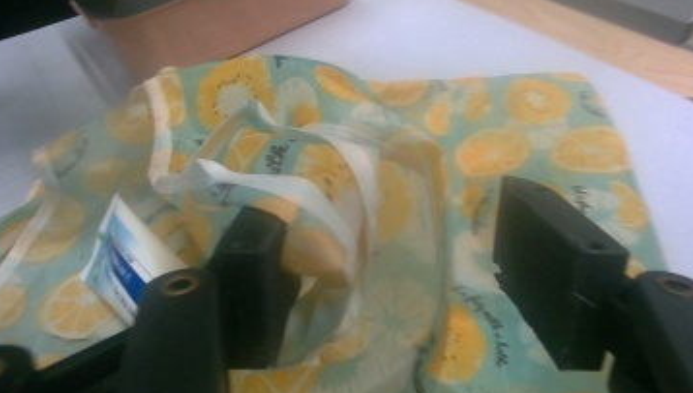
From the camera's viewpoint, the closer of the point at <535, 281> and the point at <475, 219> is the point at <535, 281>.
The direct distance between the point at <684, 18> and the point at <535, 281> works out to 69.1 inches.
Relative to the camera, the point at <684, 18> sits at a depth of 52.2 inches.
The point at <192, 41> and the point at <604, 119> differ in depth, and the closer of them is the point at <604, 119>.
The point at <479, 337> sits 8.3 inches from the camera.
